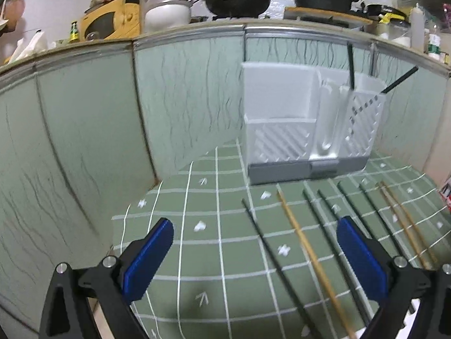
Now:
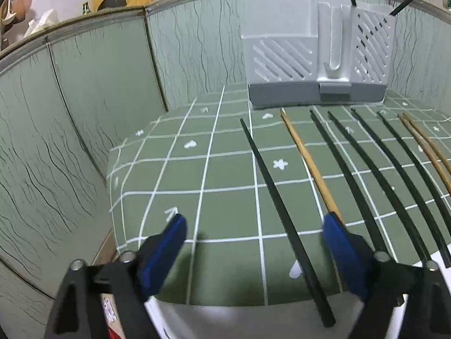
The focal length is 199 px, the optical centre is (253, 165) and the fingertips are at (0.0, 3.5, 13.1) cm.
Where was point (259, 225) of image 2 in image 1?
[275, 304]
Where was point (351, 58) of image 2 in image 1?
[342, 137]
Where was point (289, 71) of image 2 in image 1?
[286, 153]
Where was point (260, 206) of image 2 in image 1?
[274, 289]
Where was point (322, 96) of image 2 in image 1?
[313, 173]
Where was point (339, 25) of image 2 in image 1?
[335, 108]
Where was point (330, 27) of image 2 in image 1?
[327, 110]
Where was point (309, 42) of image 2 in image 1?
[307, 126]
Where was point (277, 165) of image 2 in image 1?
[282, 251]
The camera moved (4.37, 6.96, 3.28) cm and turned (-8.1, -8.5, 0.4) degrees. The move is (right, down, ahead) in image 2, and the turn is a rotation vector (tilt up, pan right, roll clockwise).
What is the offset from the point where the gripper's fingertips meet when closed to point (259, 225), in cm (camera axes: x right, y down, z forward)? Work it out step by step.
In image 1: (275, 304)
Lens distortion: too large to triangulate
Estimated depth ≈ 14.3 cm
Right of the camera ≈ 0.4 cm
Down from the camera ≈ 4.5 cm
From the fingertips = (right, down, depth) - fingertips = (0.4, 4.5, 14.3) - (0.0, 3.5, 13.1) = (0.4, 1.0, 1.2) cm
Would closing now pinch that exact spot? maybe
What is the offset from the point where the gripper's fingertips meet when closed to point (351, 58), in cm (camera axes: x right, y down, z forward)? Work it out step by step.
In image 1: (342, 137)
Lens distortion: too large to triangulate
Estimated depth ≈ 23.6 cm
Right of the camera ≈ 14.4 cm
Down from the camera ≈ -15.7 cm
From the fingertips = (right, down, depth) - fingertips = (14.4, -15.7, 23.6) - (0.0, 3.5, 13.1) = (14.4, -19.2, 10.5) cm
Would closing now pinch that exact spot? no
